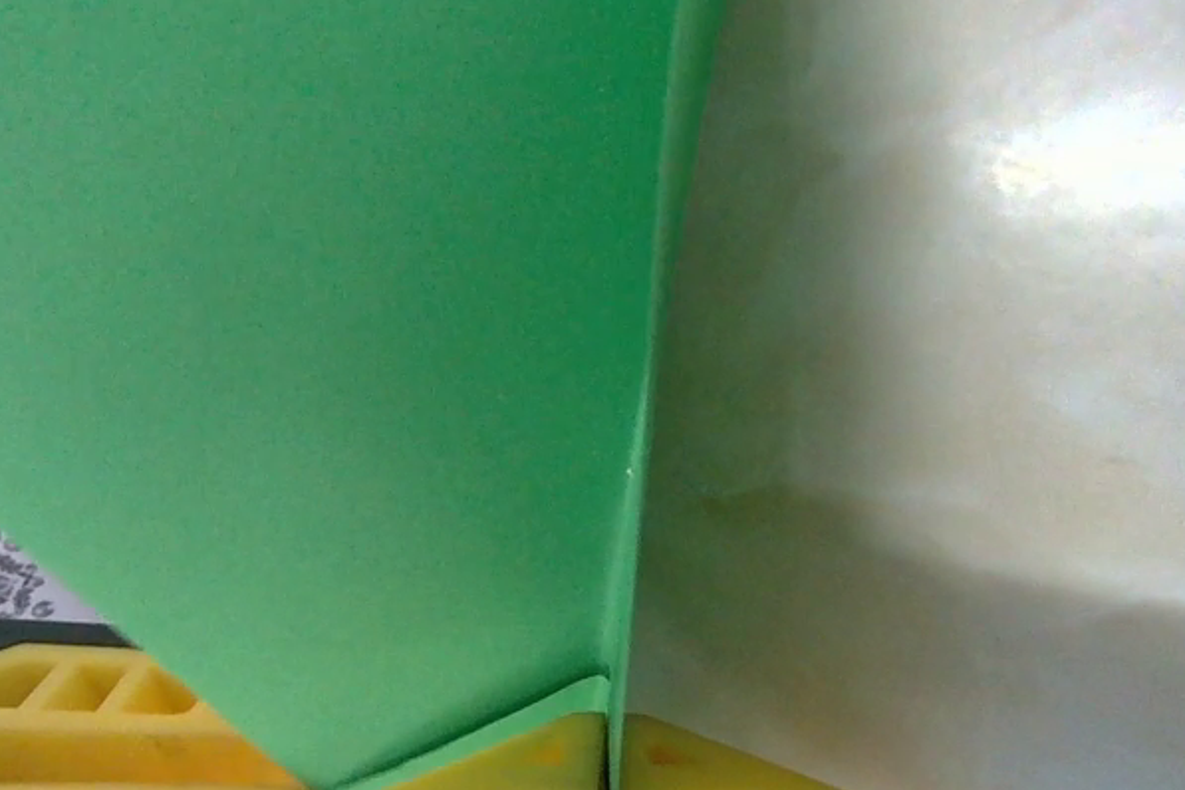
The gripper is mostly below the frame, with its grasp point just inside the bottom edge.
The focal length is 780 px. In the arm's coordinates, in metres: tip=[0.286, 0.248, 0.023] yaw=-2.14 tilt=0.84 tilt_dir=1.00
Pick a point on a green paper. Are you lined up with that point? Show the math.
Green paper: pixel (318, 235)
Spot straight below the gripper: (683, 699)
Gap right in the picture ≈ -0.015 m
Gap up in the picture ≈ 0.061 m
Picture right, in the arm's axes = (cos(yaw), sin(yaw)) = (cos(-2.14), sin(-2.14)) = (-0.539, -0.842)
Picture up, in the arm's axes = (-sin(yaw), cos(yaw)) = (0.842, -0.539)
Move = gap right × picture right + gap up × picture up = -0.015 × (-0.539, -0.842) + 0.061 × (0.842, -0.539) = (0.059, -0.020) m
Goal = tip + move = (0.286, 0.248) + (0.059, -0.020) = (0.345, 0.228) m
Distance to move = √(0.059² + (-0.020)²) = 0.062 m
Lined up (within 0.02 m)? 0.062 ≥ 0.02, so no
